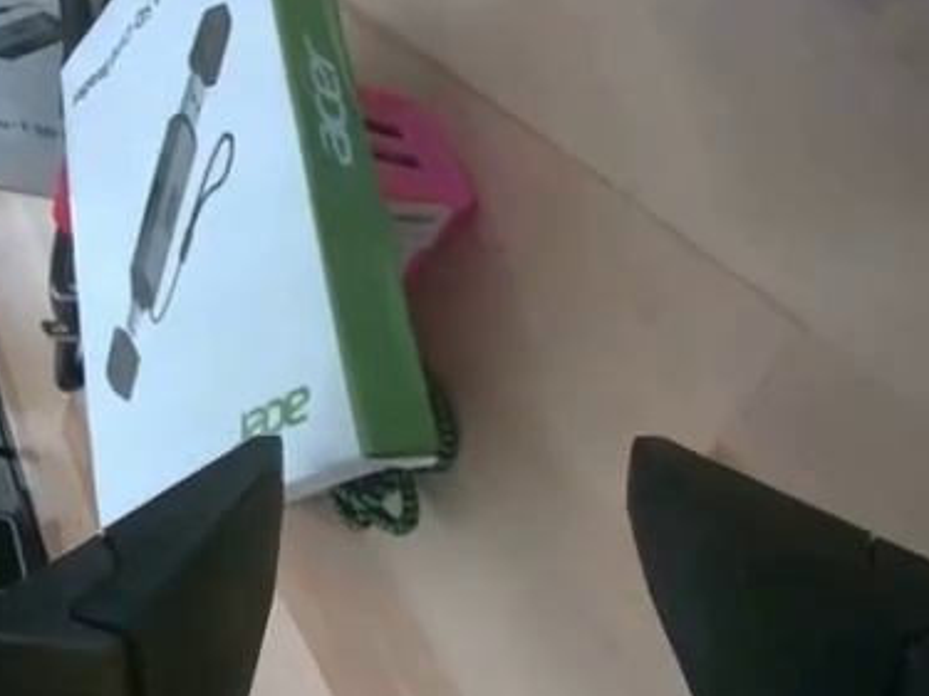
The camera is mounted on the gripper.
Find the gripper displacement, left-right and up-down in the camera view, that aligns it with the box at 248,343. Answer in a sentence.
The move is 32 millimeters to the left and 8 millimeters up.
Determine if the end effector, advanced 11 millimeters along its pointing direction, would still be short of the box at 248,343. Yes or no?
yes
